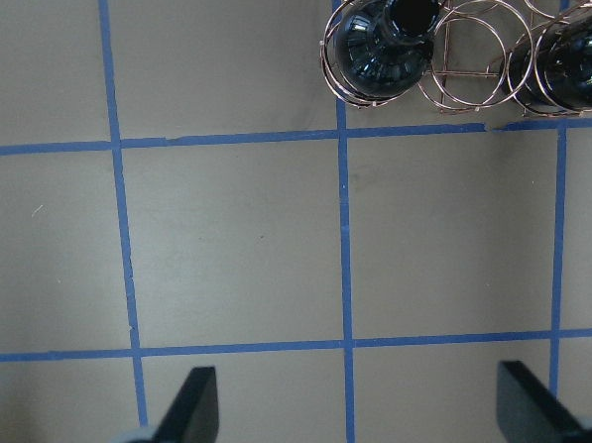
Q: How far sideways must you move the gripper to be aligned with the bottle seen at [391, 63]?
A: Right: 3.5cm.
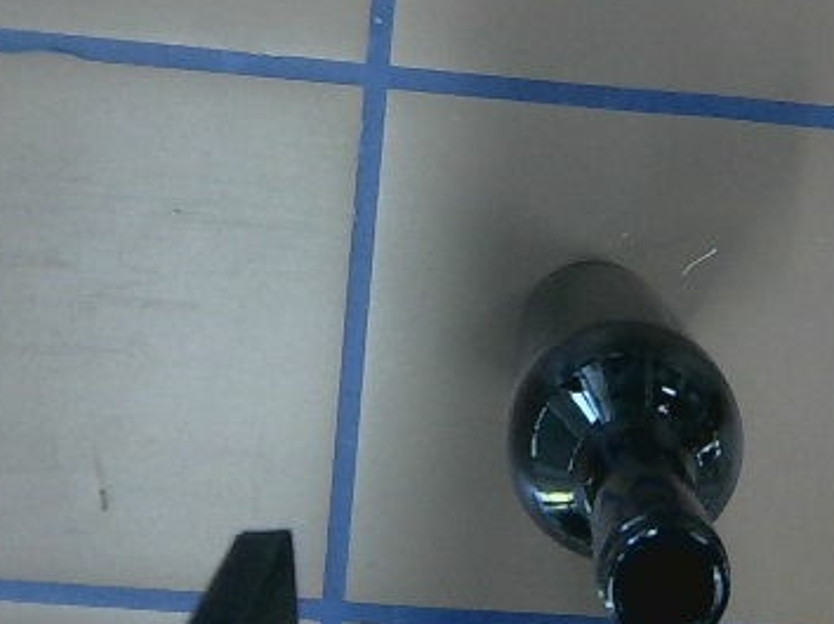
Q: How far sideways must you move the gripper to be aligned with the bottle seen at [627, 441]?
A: Right: 1.3cm.
